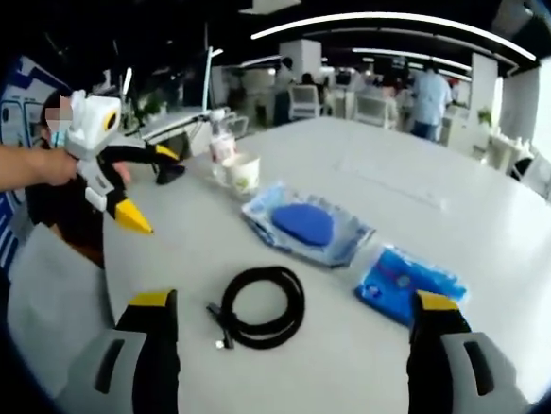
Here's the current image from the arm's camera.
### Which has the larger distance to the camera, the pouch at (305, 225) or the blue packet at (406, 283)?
The pouch

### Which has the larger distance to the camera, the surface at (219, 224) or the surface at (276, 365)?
The surface at (219, 224)

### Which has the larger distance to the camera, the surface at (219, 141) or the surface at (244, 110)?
The surface at (244, 110)

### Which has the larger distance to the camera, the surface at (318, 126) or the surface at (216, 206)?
The surface at (318, 126)

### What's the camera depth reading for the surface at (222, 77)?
380.9 centimeters

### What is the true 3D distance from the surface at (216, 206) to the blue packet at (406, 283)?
36.0 centimeters

